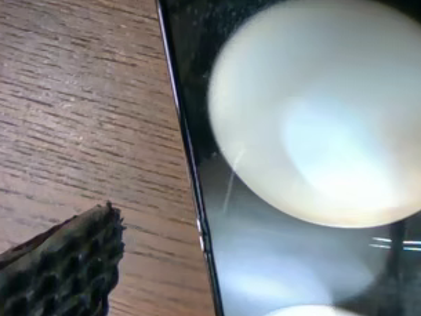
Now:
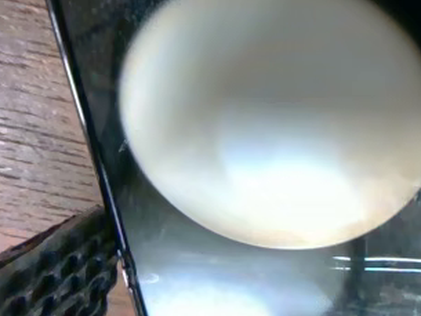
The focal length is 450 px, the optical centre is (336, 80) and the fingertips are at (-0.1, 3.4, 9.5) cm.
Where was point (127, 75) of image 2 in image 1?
[216, 75]
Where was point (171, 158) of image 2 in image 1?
[246, 144]
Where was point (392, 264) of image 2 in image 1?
out of view
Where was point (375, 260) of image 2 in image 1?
[412, 243]
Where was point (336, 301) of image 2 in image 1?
[378, 276]
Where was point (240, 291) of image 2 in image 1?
[295, 262]
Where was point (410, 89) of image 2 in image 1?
out of view
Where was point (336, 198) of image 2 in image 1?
[384, 185]
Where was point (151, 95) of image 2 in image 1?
[234, 93]
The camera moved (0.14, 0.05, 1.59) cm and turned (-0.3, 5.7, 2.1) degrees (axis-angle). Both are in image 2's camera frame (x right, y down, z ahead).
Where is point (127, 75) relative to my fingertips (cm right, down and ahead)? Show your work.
In image 1: (216, 75)
Lens distortion: small
Corrected for the turn = (216, 75) rotated by (0.3, -5.7, -2.1) degrees = (166, 78)
Shift in x = 166 - 127 = 39 px
Pixels from centre = 166 - 336 = -170 px
Depth = (focal length * move right - pixels from centre * move ahead) / shift = (450 * 0.14 - (-170) * 1.59) / 39 = (63 - (-270.3)) / 39 = 333.3 / 39 = 8.5 cm
Right of the camera = (x - centre x) * depth / focal length = (127 - 336) * 8.5 / 450 = -3.9 cm
Down from the camera = (y - centre y) * depth / focal length = (75 - 80) * 8.5 / 450 = -0.1 cm
From the fingertips = (right, down, depth) - fingertips = (-3.9, -0.1, 8.5) - (-0.1, 3.4, 9.5) = (-3.8, -3.5, -1.0) cm
Between the fingers? no
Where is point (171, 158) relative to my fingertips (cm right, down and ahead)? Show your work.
In image 1: (246, 144)
Lens distortion: small
Corrected for the turn = (246, 144) rotated by (0.3, -5.7, -2.1) degrees = (201, 147)
Shift in x = 201 - 171 = 30 px
Pixels from centre = 201 - 336 = -135 px
Depth = (focal length * move right - pixels from centre * move ahead) / shift = (450 * 0.14 - (-135) * 1.59) / 30 = (63 - (-214.65)) / 30 = 277.65 / 30 = 9.3 cm
Right of the camera = (x - centre x) * depth / focal length = (171 - 336) * 9.3 / 450 = -3.4 cm
Down from the camera = (y - centre y) * depth / focal length = (158 - 80) * 9.3 / 450 = 1.6 cm
From the fingertips = (right, down, depth) - fingertips = (-3.4, 1.6, 9.3) - (-0.1, 3.4, 9.5) = (-3.3, -1.8, -0.2) cm
Between the fingers? maybe
